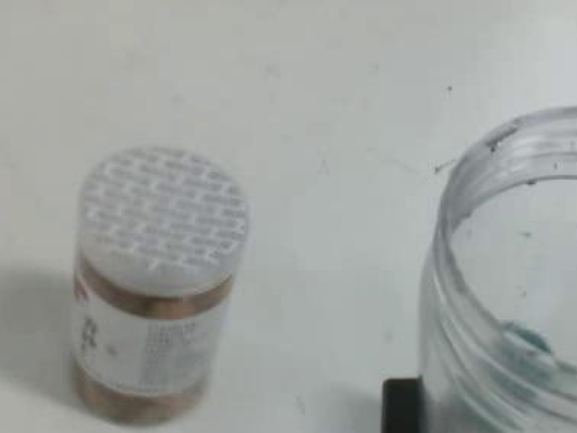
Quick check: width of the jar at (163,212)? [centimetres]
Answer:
The true width of the jar at (163,212) is 5.9cm.
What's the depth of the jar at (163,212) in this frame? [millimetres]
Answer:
The jar at (163,212) has a depth from the camera of 354mm.
